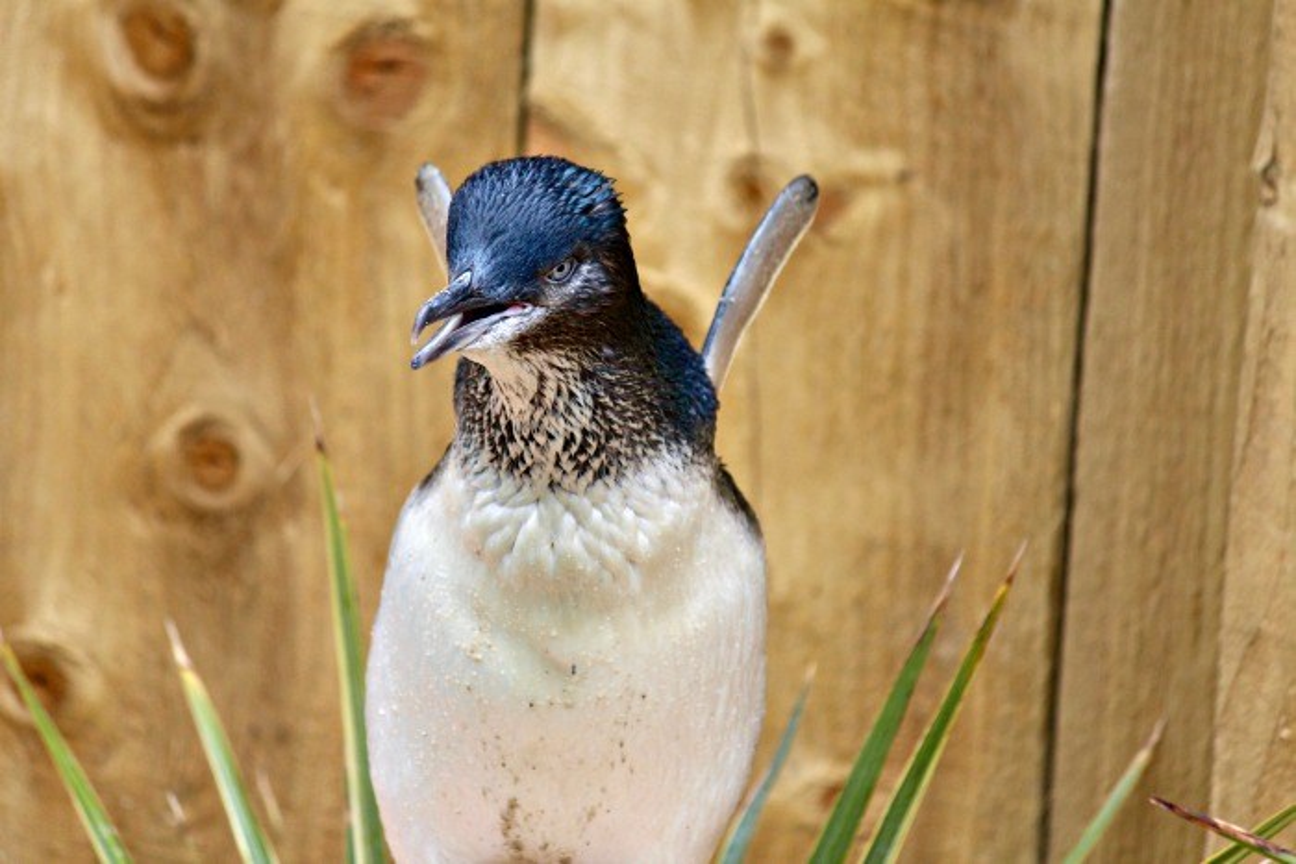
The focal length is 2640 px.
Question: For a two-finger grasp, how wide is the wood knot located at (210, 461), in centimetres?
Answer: 3.7 cm.

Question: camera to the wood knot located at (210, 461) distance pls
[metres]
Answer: 0.811 m.

